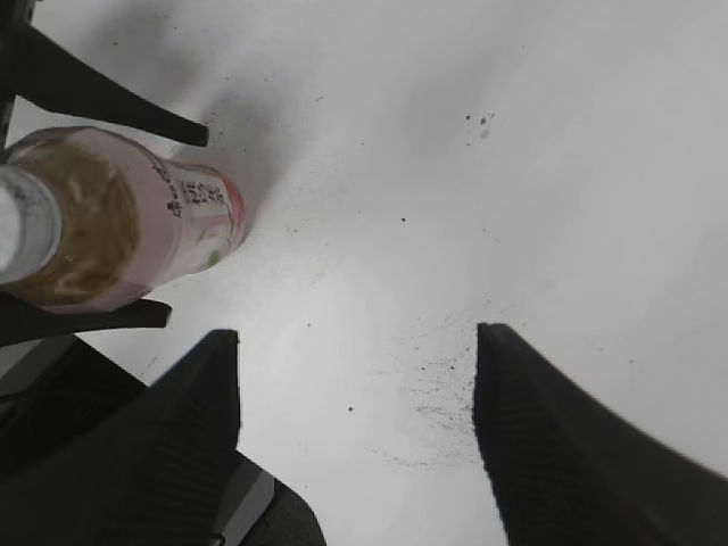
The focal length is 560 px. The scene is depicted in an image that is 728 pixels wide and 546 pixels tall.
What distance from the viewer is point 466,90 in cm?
33.7

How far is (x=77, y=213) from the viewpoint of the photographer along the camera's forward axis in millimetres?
162

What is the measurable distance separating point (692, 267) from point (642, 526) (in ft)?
1.126

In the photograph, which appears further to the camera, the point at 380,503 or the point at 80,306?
the point at 380,503

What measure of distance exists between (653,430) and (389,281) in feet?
0.645

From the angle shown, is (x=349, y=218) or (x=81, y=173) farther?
(x=349, y=218)

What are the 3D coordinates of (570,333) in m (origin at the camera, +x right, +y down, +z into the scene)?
(0.129, 0.052, 0.356)

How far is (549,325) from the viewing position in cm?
35.5

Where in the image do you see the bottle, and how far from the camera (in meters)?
(125,217), 0.176 meters

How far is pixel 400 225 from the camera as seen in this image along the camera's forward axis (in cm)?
34.6

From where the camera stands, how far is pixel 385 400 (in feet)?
1.176

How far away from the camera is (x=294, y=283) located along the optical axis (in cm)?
34.9

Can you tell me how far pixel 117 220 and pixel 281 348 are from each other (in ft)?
0.641

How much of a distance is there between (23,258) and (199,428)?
78 millimetres

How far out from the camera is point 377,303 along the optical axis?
35.1 centimetres

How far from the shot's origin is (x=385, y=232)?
0.346 m

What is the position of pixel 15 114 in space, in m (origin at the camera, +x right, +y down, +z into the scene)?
(-0.208, -0.081, 0.333)

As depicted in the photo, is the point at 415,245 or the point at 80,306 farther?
the point at 415,245
